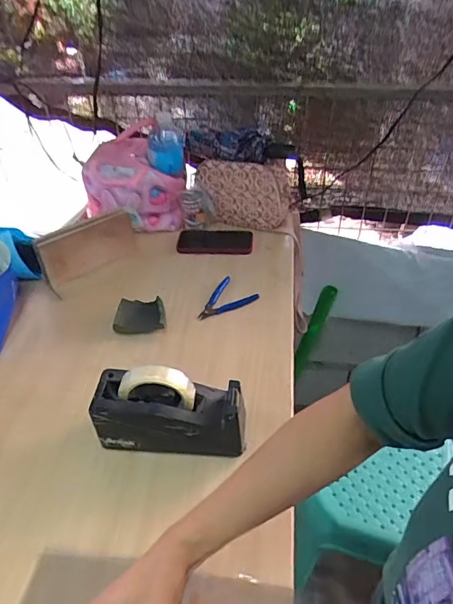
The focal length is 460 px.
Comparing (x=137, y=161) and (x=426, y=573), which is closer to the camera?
(x=426, y=573)

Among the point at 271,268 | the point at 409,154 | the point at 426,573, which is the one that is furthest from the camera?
the point at 409,154

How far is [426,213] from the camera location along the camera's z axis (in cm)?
130.7

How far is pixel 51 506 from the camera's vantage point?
2.147ft

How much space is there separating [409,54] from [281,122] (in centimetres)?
32.8

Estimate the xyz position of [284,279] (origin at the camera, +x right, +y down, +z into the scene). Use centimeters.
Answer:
(12.7, -4.9, 101.0)

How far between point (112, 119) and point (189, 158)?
0.710 feet

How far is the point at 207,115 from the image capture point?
1135mm

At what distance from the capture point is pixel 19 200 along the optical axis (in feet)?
4.46

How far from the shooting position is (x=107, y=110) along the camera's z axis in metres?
1.15

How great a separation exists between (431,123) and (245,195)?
0.49m

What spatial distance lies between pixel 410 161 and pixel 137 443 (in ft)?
3.26

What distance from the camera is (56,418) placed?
0.77 m

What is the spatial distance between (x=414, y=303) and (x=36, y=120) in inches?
45.51

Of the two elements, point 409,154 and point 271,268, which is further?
point 409,154

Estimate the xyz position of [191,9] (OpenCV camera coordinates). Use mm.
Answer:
(-72, -595, 932)

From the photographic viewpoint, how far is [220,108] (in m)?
1.13

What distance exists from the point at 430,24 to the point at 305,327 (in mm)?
837

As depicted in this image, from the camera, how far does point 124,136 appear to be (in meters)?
1.18

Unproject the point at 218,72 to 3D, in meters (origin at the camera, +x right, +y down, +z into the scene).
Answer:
(-0.019, -0.523, 1.045)

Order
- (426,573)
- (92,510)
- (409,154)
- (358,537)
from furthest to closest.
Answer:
(409,154) > (358,537) > (92,510) > (426,573)

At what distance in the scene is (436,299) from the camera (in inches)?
52.01
